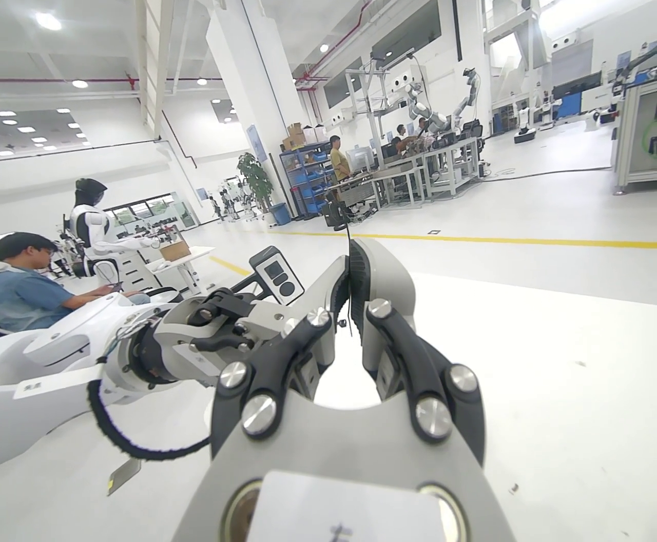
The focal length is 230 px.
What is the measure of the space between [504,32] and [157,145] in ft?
29.10

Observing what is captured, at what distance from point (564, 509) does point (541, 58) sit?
7429 millimetres

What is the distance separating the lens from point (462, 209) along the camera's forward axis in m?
3.19

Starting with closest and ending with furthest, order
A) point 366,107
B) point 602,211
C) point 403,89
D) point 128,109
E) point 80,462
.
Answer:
1. point 80,462
2. point 602,211
3. point 403,89
4. point 366,107
5. point 128,109

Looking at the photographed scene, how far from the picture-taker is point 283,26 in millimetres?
5243

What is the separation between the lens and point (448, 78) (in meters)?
5.32

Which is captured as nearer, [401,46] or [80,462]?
[80,462]

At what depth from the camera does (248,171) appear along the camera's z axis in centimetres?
542.6

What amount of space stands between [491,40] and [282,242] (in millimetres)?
6365

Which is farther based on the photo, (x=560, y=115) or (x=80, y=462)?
(x=560, y=115)

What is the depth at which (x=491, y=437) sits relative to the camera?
0.29 meters

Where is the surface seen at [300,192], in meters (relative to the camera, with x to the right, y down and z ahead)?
(-1.083, -1.380, 5.189)

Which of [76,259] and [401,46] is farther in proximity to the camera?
[401,46]

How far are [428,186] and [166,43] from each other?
20.092 feet

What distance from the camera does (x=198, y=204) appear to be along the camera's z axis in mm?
6517

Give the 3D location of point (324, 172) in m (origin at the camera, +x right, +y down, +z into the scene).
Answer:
(-0.505, -1.740, 4.888)

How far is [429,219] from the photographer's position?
3221mm

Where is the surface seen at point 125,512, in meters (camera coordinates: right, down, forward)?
(-0.936, 1.089, 0.943)

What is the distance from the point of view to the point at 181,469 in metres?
1.05

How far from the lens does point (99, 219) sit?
200.2cm

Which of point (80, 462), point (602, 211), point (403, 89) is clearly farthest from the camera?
point (403, 89)

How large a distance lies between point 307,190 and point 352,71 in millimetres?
2312

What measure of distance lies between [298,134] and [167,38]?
3280 mm
